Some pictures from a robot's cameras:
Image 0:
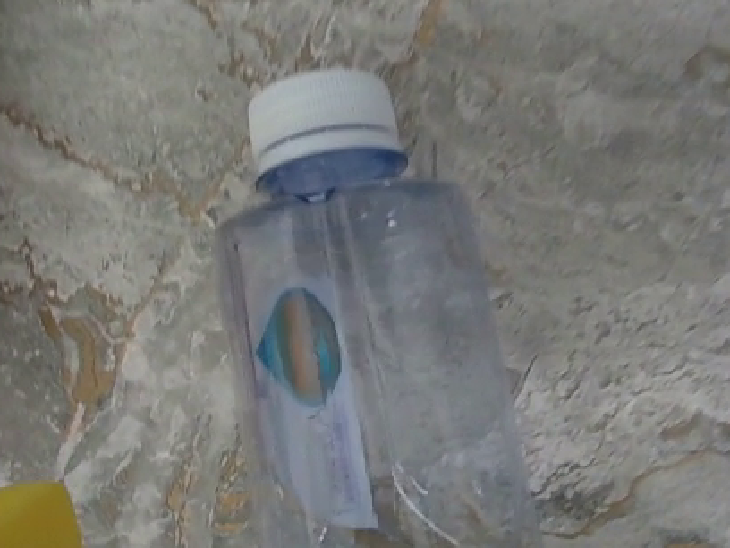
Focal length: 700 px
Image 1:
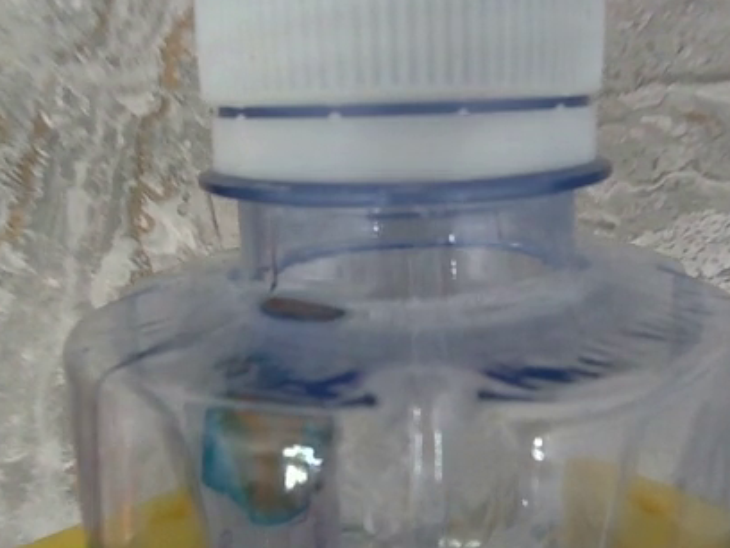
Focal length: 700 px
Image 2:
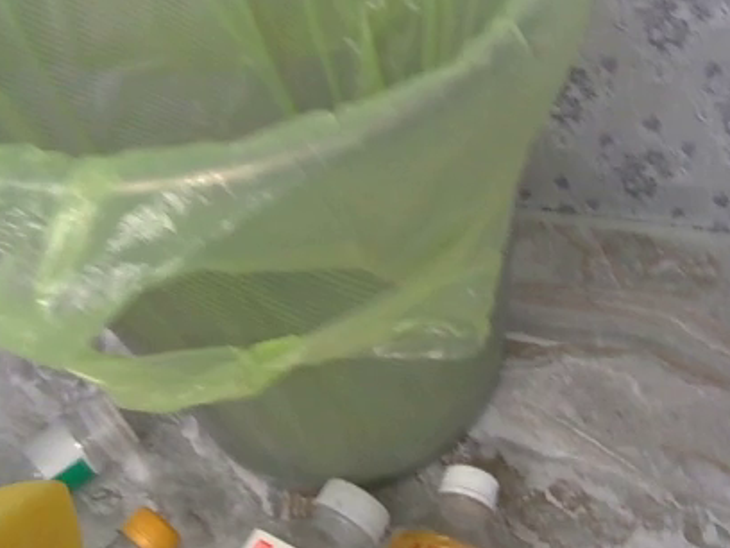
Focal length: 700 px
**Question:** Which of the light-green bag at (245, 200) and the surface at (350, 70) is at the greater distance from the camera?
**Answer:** surface at (350, 70)

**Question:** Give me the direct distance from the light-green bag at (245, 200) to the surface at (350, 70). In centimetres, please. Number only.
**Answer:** 25.0

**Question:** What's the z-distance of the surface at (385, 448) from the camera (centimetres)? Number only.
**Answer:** 37.5

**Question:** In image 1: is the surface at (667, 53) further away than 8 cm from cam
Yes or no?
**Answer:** yes

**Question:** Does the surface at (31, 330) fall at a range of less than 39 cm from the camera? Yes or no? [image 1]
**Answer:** yes

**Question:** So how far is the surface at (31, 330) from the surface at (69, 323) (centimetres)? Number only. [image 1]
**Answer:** 0.8

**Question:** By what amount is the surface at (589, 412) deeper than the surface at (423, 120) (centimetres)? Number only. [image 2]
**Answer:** 22.9

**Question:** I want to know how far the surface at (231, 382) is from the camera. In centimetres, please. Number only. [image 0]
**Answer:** 17.9

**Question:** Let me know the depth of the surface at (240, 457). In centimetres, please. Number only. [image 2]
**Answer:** 42.3

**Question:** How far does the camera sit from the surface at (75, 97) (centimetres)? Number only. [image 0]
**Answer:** 19.5

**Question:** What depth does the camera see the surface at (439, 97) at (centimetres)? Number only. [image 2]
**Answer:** 19.6

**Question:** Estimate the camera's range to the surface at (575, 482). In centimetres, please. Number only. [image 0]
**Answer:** 16.5

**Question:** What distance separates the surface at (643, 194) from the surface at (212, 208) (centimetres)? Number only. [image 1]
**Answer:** 10.5

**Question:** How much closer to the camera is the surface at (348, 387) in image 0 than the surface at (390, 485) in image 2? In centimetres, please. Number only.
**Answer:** 24.0

